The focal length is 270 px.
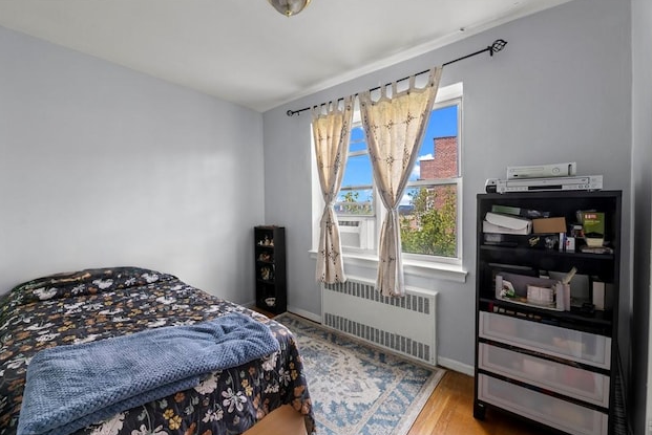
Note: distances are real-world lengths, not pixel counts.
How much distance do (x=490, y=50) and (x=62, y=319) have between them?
10.7 feet

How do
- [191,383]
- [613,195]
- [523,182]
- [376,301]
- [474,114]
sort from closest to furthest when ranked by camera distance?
[191,383], [613,195], [523,182], [474,114], [376,301]

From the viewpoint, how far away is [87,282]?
2.12 metres

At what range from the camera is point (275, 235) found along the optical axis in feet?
10.7

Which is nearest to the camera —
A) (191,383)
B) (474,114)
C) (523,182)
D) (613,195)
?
(191,383)

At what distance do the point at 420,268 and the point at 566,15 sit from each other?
6.17 ft

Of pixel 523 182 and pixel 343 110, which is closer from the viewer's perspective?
pixel 523 182

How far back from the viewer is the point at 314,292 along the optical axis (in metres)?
3.09

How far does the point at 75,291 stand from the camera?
2040mm

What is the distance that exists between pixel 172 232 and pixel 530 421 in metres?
3.17

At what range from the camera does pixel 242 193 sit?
3.40 metres

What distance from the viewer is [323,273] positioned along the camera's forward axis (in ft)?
8.94

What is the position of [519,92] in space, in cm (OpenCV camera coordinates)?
(128, -83, 183)

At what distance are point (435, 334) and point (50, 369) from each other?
2.23 m

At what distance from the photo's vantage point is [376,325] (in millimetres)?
2473

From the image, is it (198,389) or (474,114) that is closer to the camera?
(198,389)

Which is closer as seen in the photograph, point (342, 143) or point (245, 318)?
point (245, 318)

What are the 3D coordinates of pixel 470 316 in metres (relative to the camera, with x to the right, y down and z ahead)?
(1.08, 0.73, 2.05)

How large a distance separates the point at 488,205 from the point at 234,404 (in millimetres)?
1795

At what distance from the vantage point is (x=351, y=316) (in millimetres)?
2654

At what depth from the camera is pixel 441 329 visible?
7.17 feet

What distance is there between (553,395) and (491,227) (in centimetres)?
93

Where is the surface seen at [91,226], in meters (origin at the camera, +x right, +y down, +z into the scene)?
(-2.00, 0.08, 2.34)
